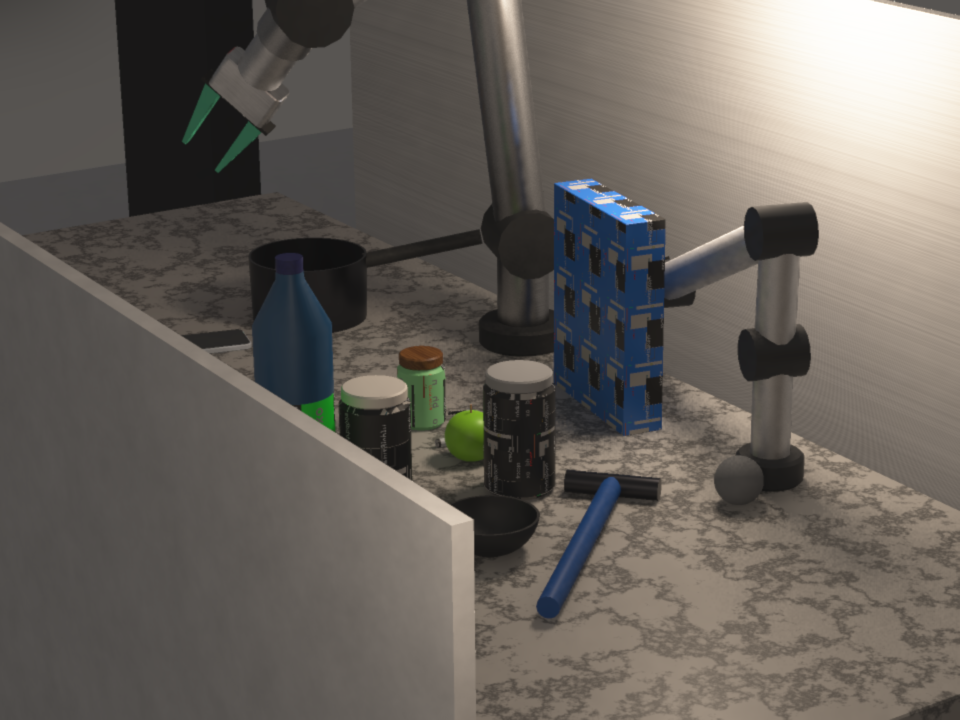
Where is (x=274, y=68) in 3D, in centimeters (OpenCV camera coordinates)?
(-25.3, -35.8, 266.4)

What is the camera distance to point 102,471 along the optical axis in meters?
2.280

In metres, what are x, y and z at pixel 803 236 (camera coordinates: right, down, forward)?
(0.362, -0.138, 2.424)

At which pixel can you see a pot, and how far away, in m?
(347, 273), 3.063 m

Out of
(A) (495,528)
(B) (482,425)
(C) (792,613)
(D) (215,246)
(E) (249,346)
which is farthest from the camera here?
(D) (215,246)

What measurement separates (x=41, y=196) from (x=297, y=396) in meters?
4.792

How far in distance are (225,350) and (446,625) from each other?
53.84 inches

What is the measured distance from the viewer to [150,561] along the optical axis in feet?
7.256

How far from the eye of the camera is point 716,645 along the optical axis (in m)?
2.161

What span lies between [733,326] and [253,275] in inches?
26.88

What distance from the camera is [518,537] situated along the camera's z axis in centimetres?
233.2

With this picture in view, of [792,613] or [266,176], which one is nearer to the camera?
[792,613]

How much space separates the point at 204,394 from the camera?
6.600ft

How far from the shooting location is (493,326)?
298.9cm

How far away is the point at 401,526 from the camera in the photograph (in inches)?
67.97

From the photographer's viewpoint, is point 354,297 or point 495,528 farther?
point 354,297

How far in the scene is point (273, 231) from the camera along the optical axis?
3566mm

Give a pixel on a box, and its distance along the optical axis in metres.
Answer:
[609,304], 2.676 metres

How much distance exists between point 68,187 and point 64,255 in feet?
12.163
